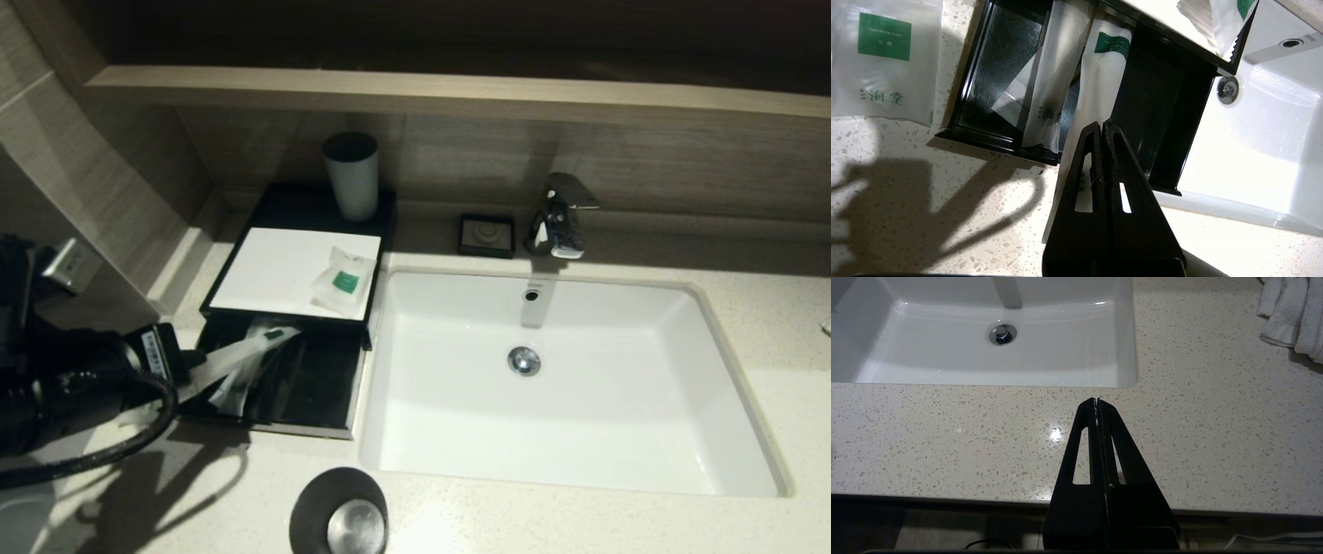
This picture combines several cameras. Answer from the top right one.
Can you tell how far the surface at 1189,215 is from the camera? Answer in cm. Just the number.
32.9

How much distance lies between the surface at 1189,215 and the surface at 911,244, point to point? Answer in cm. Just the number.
30.2

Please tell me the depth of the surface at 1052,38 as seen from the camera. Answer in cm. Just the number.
22.2

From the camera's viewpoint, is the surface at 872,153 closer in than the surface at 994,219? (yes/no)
Yes.

